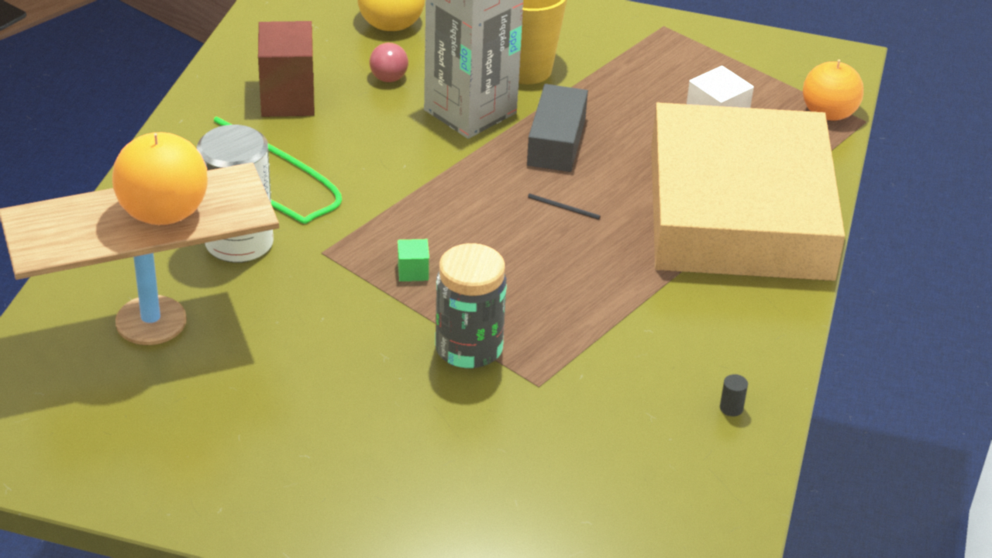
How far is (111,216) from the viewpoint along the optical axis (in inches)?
61.68

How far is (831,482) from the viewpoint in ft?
8.277

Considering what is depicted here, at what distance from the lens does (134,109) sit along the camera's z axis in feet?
10.292

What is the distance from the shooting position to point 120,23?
3.343 m

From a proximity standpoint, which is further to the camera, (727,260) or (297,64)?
(297,64)

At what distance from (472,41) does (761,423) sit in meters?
0.505

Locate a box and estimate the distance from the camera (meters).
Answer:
[745,192], 1.742 meters

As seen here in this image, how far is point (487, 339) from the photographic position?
1.596 m

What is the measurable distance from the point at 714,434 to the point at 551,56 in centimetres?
55.8

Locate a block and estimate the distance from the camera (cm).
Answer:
(286, 68), 186.6 cm

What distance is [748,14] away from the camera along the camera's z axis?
345.3 centimetres

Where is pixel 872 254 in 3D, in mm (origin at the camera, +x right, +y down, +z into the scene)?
(614, -40, 2912)

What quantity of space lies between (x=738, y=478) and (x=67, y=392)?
0.594m

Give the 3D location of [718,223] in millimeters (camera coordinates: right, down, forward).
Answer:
(212, -53, 1704)

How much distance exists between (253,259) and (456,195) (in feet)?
0.740

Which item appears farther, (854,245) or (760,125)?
(854,245)

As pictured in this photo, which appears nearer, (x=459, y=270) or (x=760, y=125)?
(x=459, y=270)

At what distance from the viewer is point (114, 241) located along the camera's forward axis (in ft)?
5.057

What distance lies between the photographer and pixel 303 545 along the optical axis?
145.6cm
